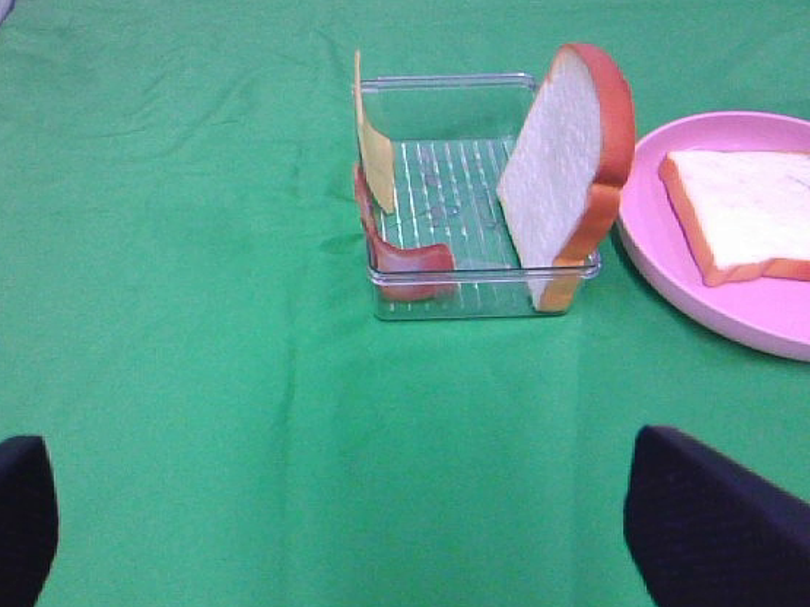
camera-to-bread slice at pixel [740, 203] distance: 46.8 cm
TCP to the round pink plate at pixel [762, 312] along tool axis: 30.5 cm
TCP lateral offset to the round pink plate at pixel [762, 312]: 26.2 cm right
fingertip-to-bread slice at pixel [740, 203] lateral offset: 26.3 cm right
